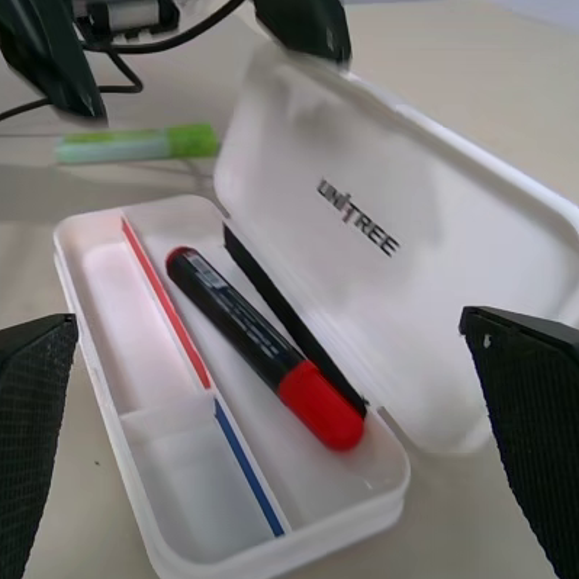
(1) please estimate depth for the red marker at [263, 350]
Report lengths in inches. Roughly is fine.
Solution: 9 in
